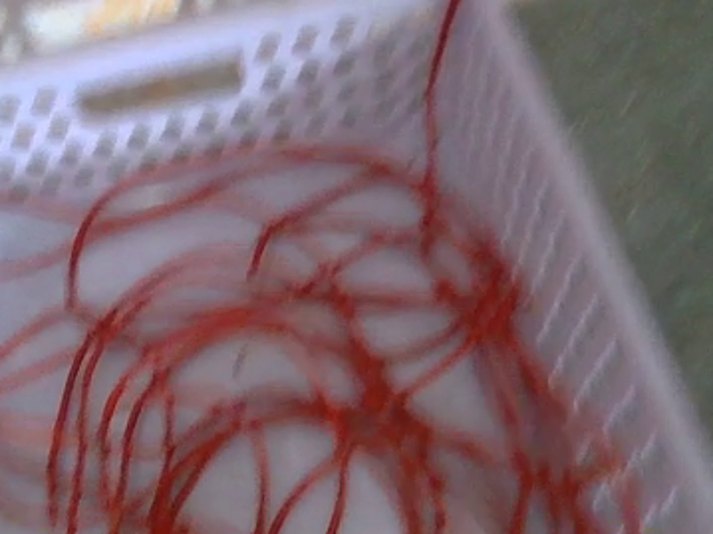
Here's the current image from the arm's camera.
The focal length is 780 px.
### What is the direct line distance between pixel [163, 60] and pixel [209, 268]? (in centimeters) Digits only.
8.5

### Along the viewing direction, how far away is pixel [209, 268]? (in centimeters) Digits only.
32.2

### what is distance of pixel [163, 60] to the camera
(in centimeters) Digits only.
29.1

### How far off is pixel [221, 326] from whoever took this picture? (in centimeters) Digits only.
30.4

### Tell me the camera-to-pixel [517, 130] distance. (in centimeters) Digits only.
26.7

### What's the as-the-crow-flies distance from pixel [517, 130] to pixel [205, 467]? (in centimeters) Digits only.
16.2

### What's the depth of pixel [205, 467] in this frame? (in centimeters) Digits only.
28.0

